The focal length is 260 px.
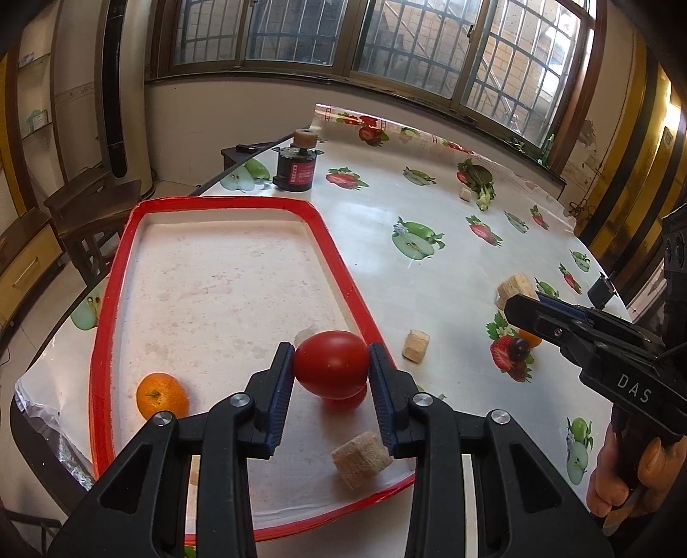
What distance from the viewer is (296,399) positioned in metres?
0.172

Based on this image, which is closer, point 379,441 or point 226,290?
point 379,441

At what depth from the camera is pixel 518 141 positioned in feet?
3.397

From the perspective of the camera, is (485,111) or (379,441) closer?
(379,441)

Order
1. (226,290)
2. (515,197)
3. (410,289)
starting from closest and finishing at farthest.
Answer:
1. (226,290)
2. (410,289)
3. (515,197)

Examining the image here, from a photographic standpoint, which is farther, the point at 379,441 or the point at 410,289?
the point at 410,289

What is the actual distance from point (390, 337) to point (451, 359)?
65mm

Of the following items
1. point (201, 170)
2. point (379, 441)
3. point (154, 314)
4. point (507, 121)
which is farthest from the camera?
point (201, 170)

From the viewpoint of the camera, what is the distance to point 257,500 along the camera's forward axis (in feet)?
0.381

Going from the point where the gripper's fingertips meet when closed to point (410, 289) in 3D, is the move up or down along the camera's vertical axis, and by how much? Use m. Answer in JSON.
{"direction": "up", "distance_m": 0.026}

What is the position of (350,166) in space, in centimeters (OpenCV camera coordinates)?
(4.1, -22.8, 49.0)

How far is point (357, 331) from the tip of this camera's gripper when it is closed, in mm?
93

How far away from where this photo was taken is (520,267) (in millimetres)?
372

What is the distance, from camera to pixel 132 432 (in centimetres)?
11.6

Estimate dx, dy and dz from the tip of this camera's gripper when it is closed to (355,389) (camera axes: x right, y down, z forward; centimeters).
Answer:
(1.1, 1.2, -2.2)

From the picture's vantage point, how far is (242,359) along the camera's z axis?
0.598 feet

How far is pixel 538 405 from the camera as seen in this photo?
0.198 m

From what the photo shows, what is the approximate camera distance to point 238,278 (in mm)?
233

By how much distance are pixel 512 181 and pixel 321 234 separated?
0.626m

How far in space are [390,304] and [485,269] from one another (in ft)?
0.616

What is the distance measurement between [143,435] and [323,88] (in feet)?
4.929

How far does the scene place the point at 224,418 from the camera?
67 millimetres

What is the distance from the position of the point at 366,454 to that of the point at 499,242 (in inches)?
17.25

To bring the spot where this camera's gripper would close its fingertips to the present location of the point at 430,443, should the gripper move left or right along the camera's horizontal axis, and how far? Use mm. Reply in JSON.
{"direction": "right", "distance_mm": 27}

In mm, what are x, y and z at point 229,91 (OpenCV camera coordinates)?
(-599, -1138, 1197)

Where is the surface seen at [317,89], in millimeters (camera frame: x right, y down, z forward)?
(-64, -1016, 1132)

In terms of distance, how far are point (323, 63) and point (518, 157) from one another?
122.1cm
